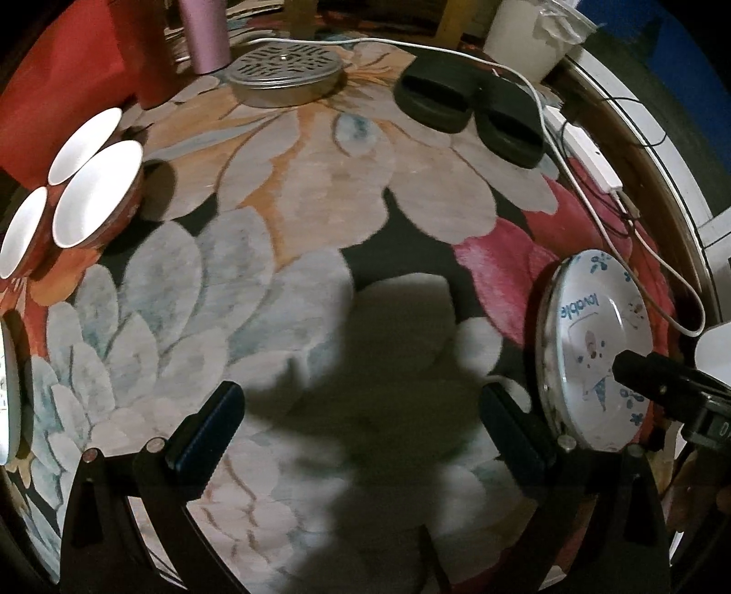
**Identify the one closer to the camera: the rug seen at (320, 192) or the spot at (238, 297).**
Going with the spot at (238, 297).

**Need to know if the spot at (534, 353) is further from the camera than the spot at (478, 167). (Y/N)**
N.

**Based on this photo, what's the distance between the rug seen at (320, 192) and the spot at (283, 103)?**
approx 5.4in

